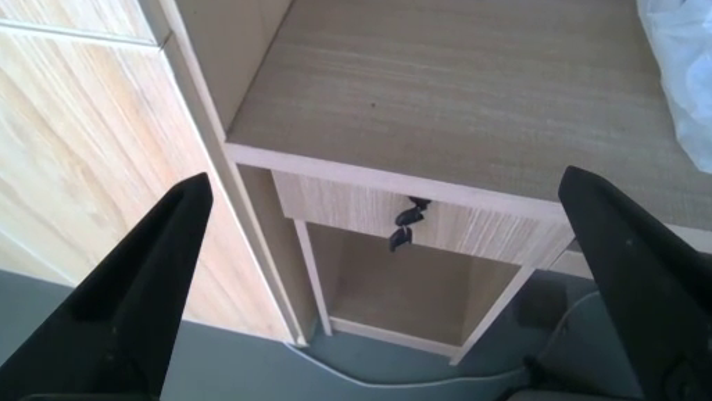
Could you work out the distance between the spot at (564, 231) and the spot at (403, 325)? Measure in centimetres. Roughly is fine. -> 53 centimetres
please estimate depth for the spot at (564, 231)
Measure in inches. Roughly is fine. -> 16 inches
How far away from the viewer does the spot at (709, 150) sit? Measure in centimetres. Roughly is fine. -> 35 centimetres
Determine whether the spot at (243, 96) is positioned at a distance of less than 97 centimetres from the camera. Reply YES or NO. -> YES
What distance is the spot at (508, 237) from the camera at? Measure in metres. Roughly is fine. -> 0.44 metres
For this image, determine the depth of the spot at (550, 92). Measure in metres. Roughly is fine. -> 0.41 metres
